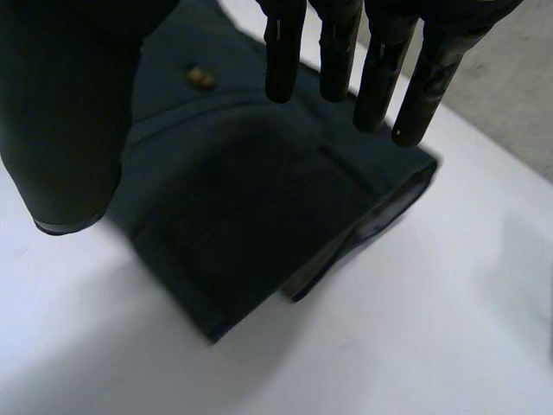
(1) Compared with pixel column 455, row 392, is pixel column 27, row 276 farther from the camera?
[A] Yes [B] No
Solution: B
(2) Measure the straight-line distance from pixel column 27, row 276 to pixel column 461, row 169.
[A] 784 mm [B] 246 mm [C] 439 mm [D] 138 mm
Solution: C
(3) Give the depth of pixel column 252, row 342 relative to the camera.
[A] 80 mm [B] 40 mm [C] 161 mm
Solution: C
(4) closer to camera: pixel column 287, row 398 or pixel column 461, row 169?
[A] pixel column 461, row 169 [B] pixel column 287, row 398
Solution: B
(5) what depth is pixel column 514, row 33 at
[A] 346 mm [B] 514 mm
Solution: B
